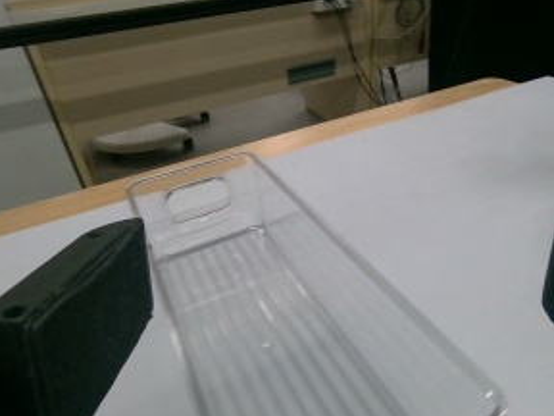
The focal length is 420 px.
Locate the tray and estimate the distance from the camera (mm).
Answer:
[297, 332], 273 mm

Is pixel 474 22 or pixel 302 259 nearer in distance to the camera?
pixel 302 259

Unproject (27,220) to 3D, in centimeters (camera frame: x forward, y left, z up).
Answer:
(46.2, 26.7, -1.3)

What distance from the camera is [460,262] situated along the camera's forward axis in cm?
31.2

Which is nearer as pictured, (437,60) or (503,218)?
(503,218)

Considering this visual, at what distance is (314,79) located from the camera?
1641 millimetres

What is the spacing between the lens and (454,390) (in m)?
0.17

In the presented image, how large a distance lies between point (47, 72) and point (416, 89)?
1.49 metres

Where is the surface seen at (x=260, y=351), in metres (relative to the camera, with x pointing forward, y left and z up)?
(0.265, 0.010, -0.091)

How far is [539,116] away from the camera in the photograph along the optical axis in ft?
1.66

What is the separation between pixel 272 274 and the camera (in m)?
0.32

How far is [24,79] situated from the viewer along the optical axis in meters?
1.23

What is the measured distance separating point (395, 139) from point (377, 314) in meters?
0.33

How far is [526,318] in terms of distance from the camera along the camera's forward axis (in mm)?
262

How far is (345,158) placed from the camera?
468mm

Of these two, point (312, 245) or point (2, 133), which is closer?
point (312, 245)

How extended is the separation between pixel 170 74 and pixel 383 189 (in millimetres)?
1193

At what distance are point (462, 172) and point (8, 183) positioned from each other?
4.533ft
